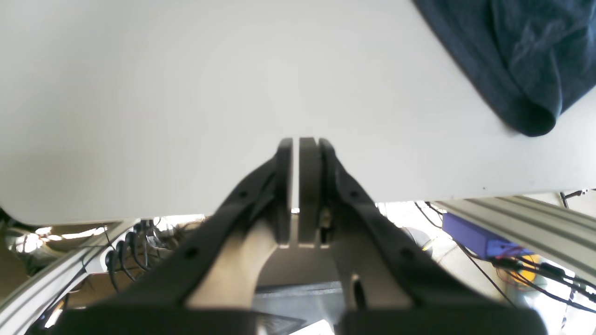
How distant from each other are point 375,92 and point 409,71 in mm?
37

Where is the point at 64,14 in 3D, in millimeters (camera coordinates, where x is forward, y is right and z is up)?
(203, -196, 128)

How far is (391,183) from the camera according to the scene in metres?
0.253

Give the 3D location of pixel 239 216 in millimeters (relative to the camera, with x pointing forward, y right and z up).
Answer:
(75, -19, -14)

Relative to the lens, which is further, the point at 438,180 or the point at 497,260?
the point at 497,260

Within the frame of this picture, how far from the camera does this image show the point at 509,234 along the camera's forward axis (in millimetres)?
394

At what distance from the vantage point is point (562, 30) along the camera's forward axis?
243mm

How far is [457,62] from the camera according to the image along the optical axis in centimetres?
24.3

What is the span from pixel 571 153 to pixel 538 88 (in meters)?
0.087

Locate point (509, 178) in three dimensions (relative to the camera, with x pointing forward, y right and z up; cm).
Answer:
(26.7, 22.0, -0.9)

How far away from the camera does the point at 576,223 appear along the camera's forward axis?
31.0 centimetres

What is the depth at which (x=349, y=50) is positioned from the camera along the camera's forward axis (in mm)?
229

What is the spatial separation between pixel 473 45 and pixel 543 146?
13.3 cm

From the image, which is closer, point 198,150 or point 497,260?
point 198,150

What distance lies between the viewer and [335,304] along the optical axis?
1.967 ft

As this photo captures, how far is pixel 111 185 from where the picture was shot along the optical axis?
0.740ft

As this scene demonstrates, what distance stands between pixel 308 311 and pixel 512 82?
0.580 m

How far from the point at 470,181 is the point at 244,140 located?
0.767 ft

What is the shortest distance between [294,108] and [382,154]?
0.096 m

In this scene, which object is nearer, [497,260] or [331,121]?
[331,121]

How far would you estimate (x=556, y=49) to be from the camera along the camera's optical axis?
247 millimetres
